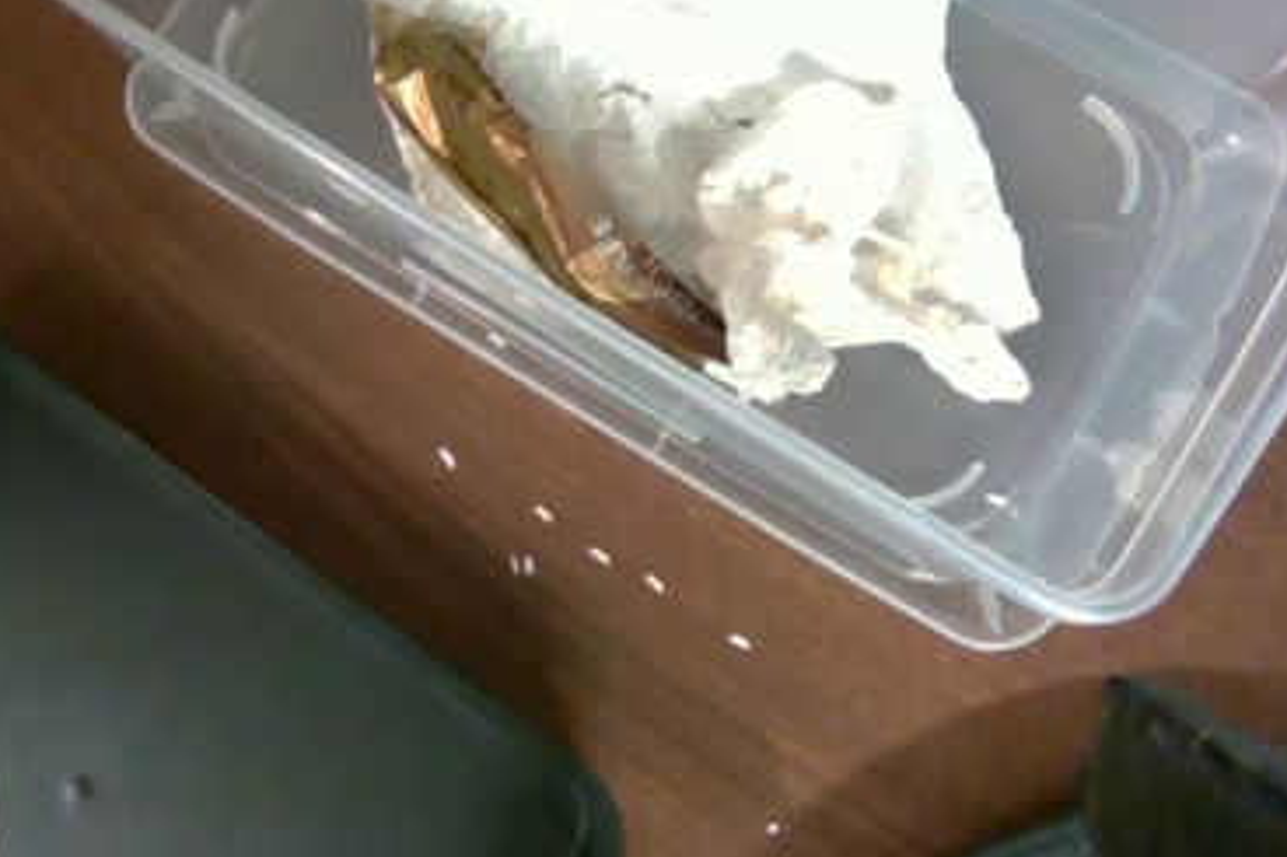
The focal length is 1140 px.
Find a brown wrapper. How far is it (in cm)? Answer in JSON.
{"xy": [445, 99], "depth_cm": 33.9}
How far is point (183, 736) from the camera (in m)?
0.322
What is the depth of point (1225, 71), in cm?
34.5
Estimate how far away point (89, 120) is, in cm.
37.3
